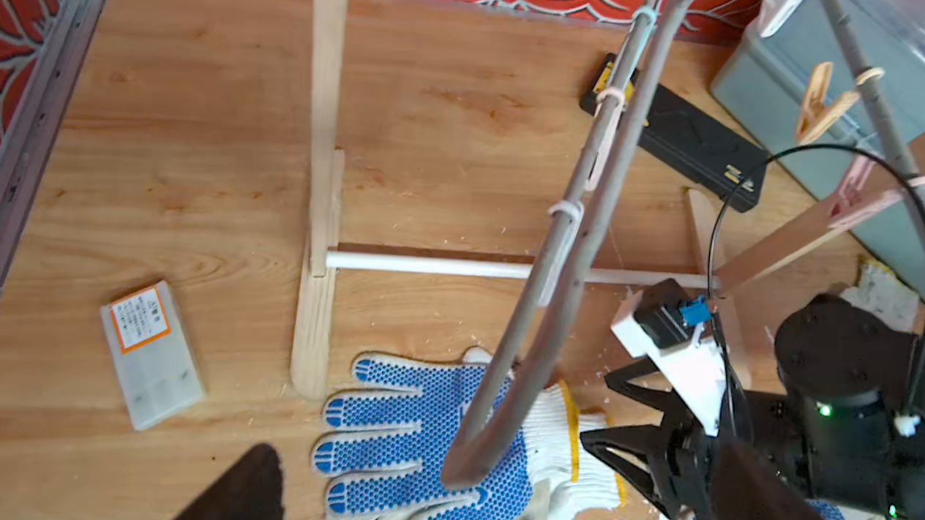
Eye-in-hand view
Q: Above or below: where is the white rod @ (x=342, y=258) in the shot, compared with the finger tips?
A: above
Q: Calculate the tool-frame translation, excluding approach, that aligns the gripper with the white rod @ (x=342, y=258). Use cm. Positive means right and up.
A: -13.8, -16.9
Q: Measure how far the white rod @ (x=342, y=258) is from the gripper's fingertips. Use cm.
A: 38.0
